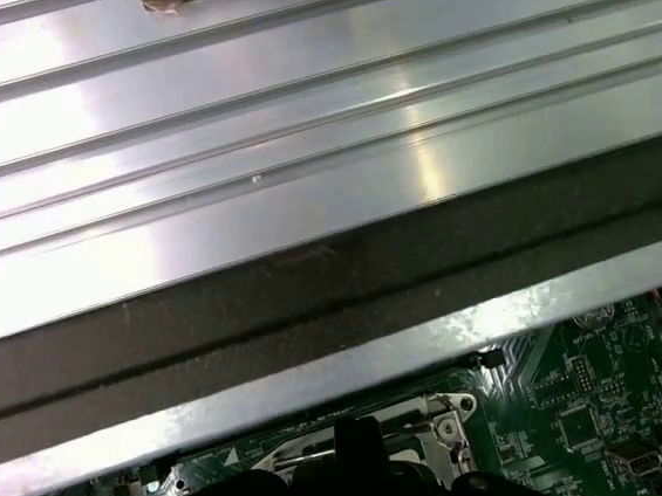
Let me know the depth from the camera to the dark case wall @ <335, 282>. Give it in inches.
2.2 in.
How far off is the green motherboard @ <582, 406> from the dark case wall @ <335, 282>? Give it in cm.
20.0 cm.
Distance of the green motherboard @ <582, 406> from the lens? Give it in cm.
20.7 cm.
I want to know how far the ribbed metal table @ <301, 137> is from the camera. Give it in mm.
235 mm.
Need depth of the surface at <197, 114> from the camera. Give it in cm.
23.2 cm.
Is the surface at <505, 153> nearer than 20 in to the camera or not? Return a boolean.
True
